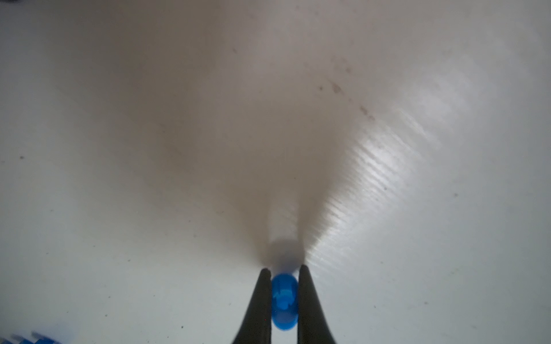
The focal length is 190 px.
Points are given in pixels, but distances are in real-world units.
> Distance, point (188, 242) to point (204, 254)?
~1.2 centimetres
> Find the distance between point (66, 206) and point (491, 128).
~20.5 centimetres
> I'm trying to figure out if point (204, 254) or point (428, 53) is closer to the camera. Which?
point (428, 53)
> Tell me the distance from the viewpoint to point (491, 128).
~6.7 centimetres
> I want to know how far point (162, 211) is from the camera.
~10.6 centimetres
